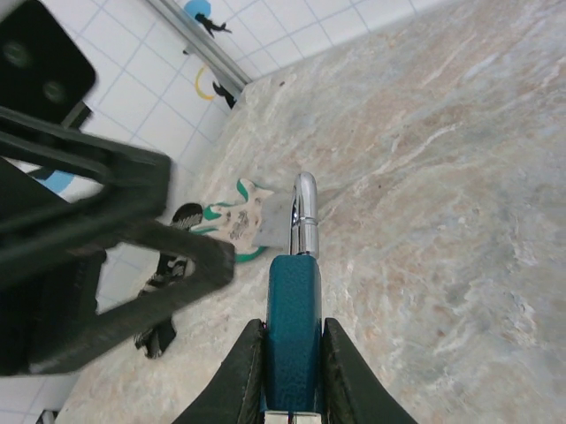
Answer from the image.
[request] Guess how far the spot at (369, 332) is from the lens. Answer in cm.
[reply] 27.2 centimetres
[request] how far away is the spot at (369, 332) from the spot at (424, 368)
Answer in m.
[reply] 0.050 metres
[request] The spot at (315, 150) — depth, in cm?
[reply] 45.0 centimetres
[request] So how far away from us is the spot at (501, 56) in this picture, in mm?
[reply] 324 millimetres
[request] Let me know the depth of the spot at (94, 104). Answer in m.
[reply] 0.614 metres
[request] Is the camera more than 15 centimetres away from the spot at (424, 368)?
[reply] yes
